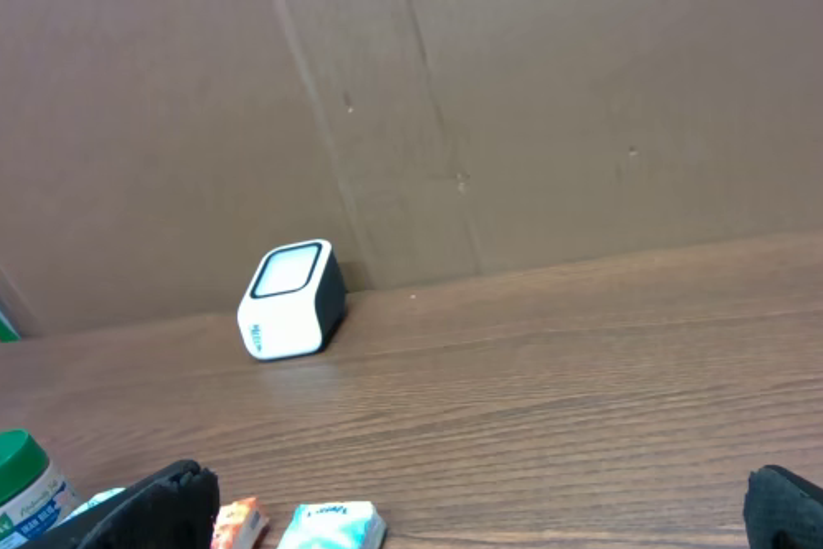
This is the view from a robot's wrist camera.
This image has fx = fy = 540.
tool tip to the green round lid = 357 millimetres
